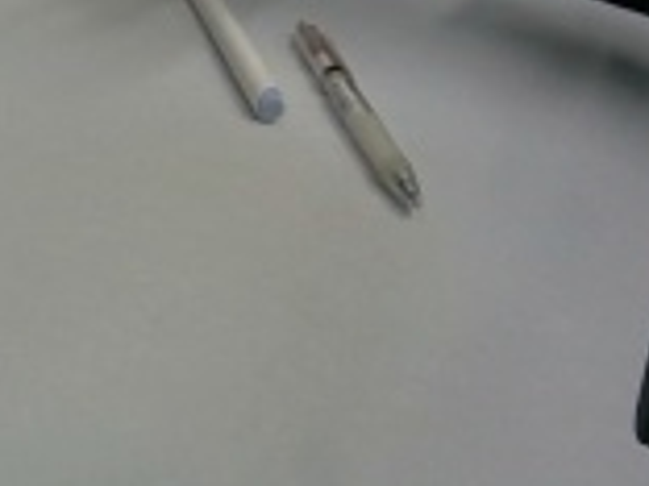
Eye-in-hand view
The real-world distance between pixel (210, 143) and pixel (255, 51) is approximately 94 mm.
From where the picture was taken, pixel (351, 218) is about 314 mm away.
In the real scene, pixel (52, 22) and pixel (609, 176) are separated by 240 mm, point to point.
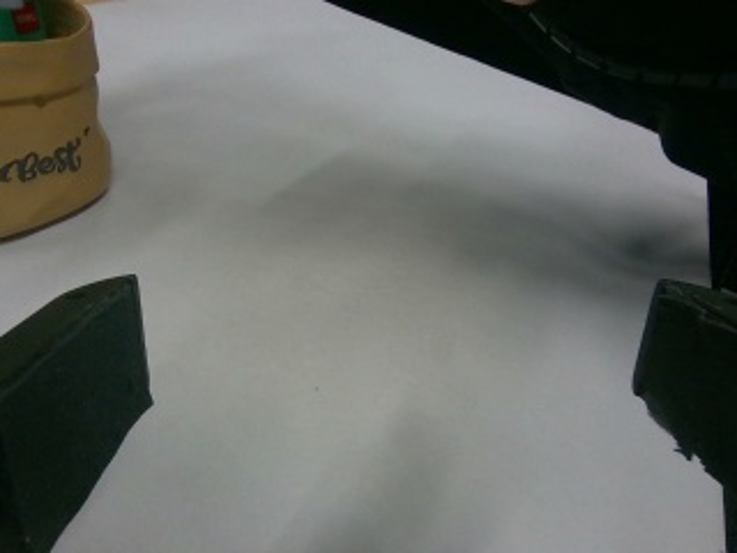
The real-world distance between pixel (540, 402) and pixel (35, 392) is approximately 185 mm.
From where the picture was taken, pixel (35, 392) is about 60 mm away.
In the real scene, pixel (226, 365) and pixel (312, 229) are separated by 93 mm, point to point.
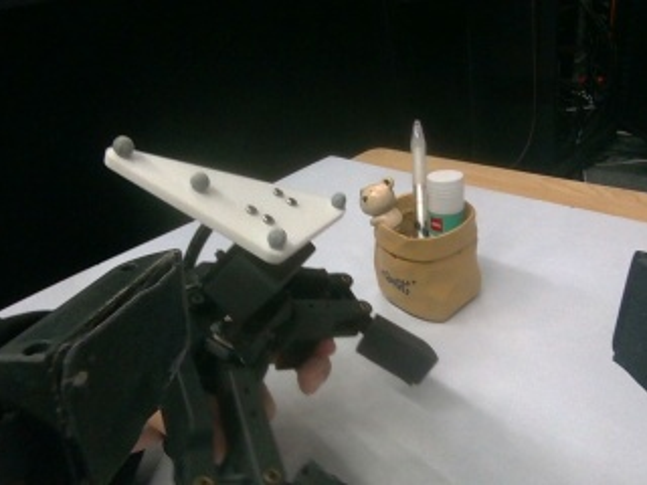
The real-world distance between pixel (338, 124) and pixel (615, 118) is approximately 1292 mm.
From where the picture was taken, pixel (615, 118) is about 1811 mm away.
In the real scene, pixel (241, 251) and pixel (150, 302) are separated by 106 mm, point to point.
